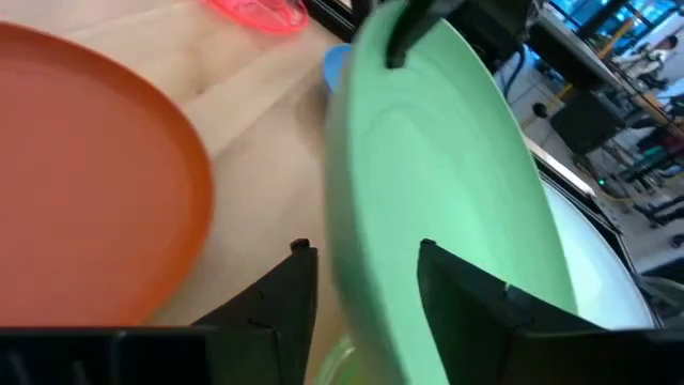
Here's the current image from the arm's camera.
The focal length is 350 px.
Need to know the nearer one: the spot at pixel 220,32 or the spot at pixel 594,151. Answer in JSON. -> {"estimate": "spot at pixel 220,32"}
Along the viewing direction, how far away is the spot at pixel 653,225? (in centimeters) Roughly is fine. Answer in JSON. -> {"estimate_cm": 376}
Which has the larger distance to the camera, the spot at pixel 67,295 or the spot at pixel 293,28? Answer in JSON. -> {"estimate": "spot at pixel 293,28"}
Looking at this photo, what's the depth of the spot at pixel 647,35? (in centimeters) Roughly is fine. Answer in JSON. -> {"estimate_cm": 375}
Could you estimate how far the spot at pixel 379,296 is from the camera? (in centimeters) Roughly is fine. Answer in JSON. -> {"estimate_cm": 10}
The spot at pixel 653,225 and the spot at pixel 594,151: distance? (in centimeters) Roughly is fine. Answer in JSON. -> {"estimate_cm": 102}
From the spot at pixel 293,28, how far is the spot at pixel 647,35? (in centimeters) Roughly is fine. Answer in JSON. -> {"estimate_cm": 500}
